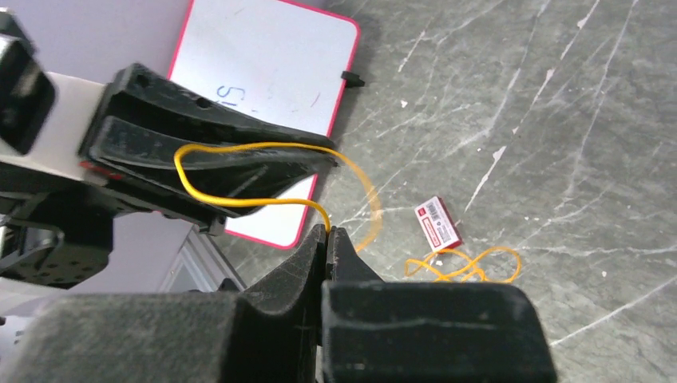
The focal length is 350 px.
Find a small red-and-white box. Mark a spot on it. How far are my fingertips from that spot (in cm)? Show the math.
Where the fingertips would meet: pixel (331, 233), depth ~ 14.9 cm
Small red-and-white box: pixel (441, 231), depth ~ 45.6 cm
Ahead = object depth - fingertip depth = 45.6 - 14.9 = 30.7 cm
Right of the fingertips ~ 13.2 cm
Down from the fingertips ~ 3.6 cm
Distance = sqrt(ahead**2 + right**2 + down**2) = sqrt(30.7**2 + 13.2**2 + 3.6**2) = 33.6 cm
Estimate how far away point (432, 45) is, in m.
0.563
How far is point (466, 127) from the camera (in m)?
0.491
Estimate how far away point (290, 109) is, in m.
0.604
